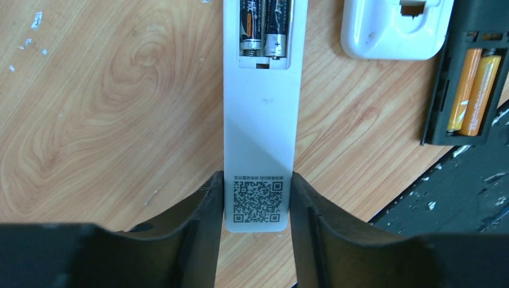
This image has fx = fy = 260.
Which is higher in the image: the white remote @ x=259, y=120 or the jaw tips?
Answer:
the white remote @ x=259, y=120
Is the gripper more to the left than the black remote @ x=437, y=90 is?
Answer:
yes
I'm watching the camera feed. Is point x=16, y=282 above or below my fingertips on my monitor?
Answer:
below
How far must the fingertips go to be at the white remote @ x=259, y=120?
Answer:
~41 millimetres
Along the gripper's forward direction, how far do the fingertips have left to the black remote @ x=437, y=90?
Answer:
~31 millimetres
